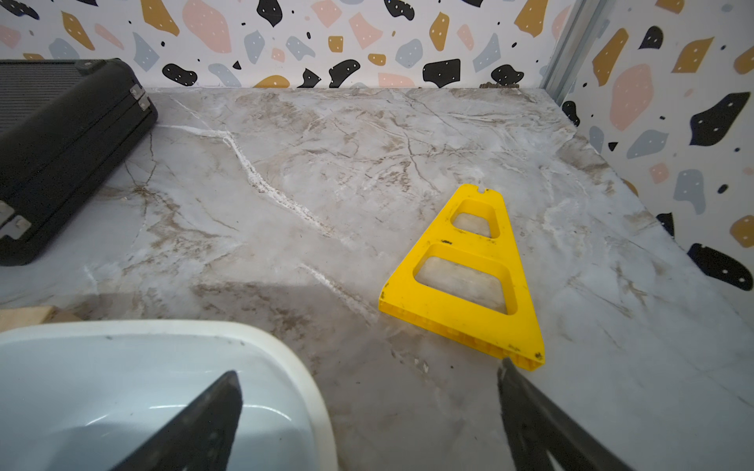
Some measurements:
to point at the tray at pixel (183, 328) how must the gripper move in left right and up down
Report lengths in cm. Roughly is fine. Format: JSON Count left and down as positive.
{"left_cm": 7, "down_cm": -1}

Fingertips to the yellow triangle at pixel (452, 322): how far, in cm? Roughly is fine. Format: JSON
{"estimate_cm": 8}

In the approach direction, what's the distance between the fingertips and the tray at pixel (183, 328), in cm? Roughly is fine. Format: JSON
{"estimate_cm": 1}

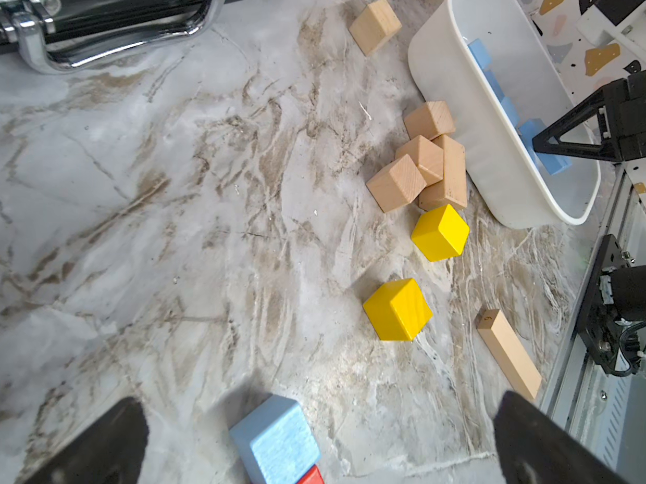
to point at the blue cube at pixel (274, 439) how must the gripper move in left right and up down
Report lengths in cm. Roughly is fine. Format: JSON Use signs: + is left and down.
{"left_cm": 2, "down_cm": 8}

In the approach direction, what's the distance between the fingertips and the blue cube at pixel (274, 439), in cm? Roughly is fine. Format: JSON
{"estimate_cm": 4}

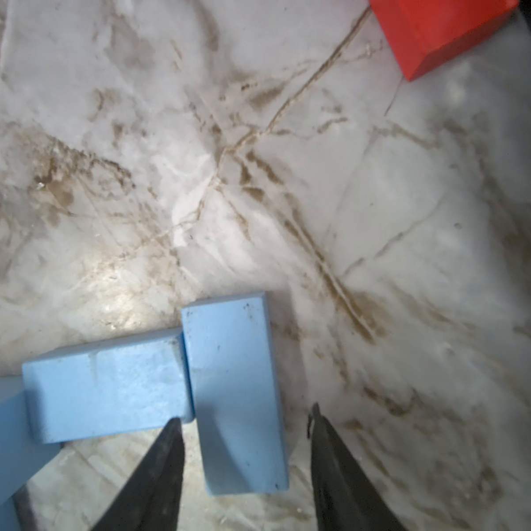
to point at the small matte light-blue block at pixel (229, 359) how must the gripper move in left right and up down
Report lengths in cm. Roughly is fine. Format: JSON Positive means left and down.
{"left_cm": 1, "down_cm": -2}

